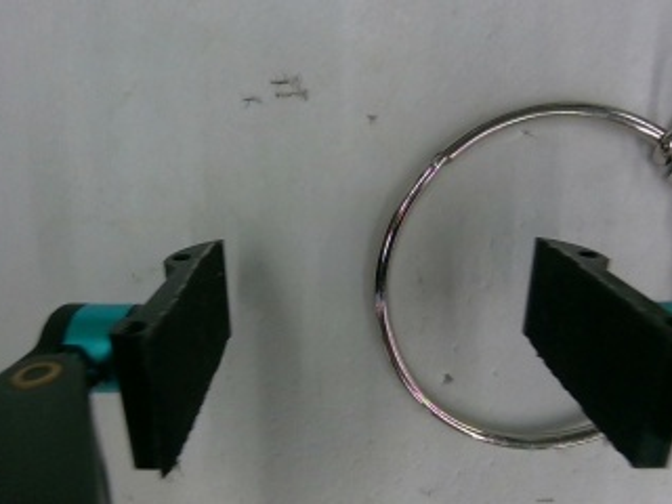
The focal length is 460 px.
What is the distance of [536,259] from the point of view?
0.090 metres

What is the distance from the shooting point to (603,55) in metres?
0.109

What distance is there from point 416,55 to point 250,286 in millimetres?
69

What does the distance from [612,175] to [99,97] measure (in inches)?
4.98

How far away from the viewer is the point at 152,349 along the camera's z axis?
6.0 centimetres

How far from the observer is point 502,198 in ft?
0.372

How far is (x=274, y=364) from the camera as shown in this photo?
0.386 ft

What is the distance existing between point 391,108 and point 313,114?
0.019 metres

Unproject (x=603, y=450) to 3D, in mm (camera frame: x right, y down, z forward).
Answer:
(71, 53, 122)

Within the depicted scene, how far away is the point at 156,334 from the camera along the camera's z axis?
6.2cm

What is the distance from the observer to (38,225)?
112mm

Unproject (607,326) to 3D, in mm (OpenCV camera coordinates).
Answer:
(42, 11, 70)

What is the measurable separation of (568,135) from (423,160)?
3.6 centimetres

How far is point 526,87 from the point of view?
0.110 meters

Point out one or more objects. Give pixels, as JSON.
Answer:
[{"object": "big steel key ring", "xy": [505, 284]}]
